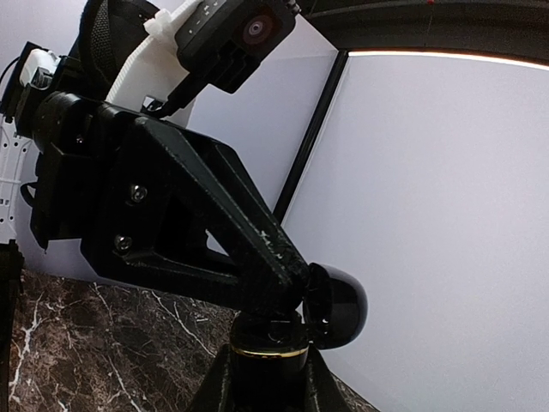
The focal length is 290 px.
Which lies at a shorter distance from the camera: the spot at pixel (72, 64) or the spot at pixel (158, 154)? the spot at pixel (158, 154)
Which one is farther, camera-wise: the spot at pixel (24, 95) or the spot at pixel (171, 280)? the spot at pixel (24, 95)
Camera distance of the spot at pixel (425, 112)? ~69.4 cm
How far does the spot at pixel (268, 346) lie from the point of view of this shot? ~6.8 cm
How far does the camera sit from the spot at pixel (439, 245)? ~59.9 cm
